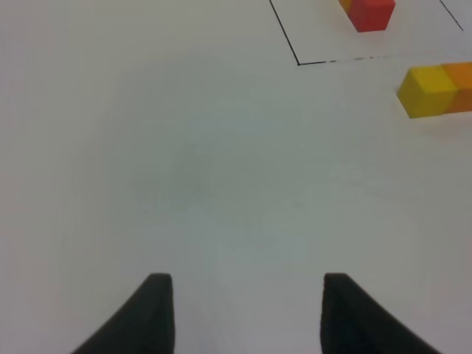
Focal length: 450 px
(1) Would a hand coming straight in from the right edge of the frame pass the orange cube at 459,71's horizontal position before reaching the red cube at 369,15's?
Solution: yes
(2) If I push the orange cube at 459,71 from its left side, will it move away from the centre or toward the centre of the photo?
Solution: away from the centre
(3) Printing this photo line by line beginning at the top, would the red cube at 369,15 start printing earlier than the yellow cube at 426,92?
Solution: yes
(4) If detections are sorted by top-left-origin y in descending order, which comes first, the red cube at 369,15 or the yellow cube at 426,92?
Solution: the yellow cube
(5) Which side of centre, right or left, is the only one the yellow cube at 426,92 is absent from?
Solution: left
